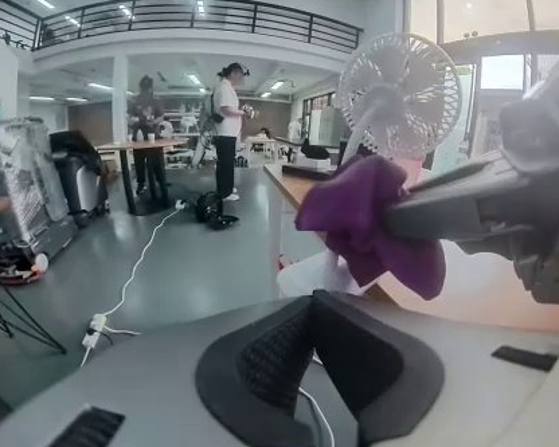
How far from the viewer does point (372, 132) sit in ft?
0.670

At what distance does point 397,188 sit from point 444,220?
49 millimetres

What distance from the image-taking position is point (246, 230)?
6.087ft

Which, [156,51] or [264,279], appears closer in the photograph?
[264,279]

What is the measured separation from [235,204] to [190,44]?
3161mm

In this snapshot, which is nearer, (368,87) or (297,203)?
(368,87)

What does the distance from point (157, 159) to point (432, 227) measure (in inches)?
96.92

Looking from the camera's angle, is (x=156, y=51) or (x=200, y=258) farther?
(x=156, y=51)

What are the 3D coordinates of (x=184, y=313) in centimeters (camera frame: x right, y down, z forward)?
(-50.8, 48.5, 103.5)

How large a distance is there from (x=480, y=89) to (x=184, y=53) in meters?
4.924

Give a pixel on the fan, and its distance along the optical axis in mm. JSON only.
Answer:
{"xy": [402, 97], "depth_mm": 155}

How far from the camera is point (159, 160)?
1982 millimetres

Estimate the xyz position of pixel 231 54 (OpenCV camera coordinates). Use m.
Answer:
(-0.995, -3.069, 2.984)

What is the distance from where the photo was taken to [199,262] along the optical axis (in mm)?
1426

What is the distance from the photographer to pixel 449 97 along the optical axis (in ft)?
0.456

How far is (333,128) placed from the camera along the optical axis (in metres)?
4.468

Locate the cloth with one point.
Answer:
[375, 218]

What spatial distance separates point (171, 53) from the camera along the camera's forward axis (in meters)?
2.743

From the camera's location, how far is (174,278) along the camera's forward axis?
4.123 feet
